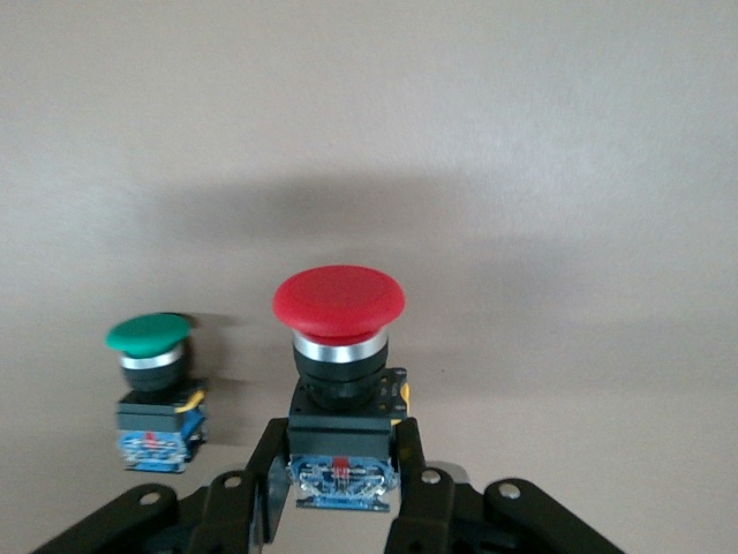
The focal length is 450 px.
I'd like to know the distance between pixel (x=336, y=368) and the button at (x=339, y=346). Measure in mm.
~7mm
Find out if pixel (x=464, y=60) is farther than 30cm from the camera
No.
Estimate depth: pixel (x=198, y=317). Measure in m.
Its depth is about 0.242m.
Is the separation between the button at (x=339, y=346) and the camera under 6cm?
No.
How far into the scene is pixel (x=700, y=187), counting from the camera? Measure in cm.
About 20.0cm.
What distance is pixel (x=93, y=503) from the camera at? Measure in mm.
Depth: 277mm.
